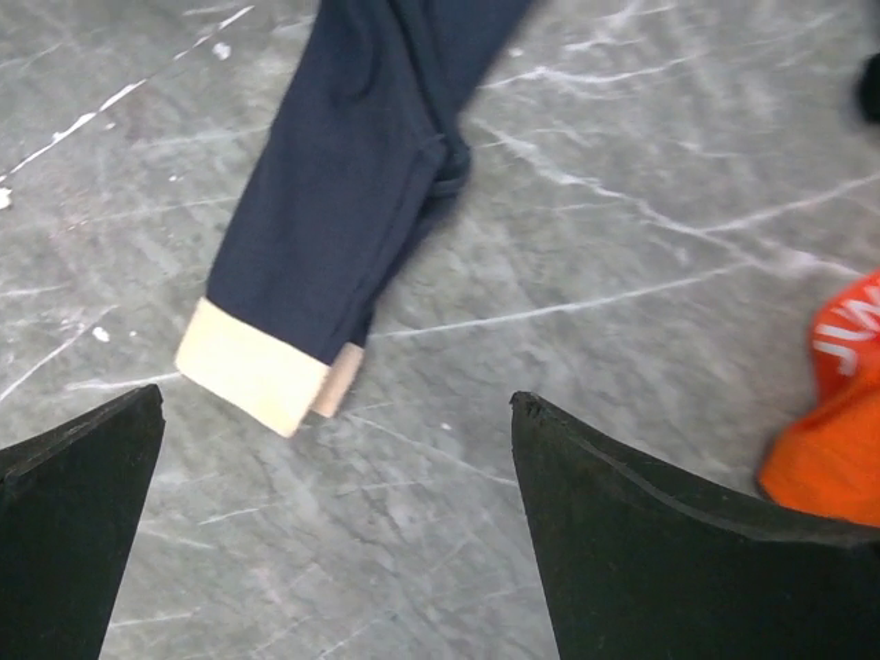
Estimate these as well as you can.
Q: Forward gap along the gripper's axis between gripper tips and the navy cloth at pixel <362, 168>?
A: Approx. 126 millimeters.
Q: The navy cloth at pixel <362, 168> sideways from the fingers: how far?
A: Right: 8 millimeters.
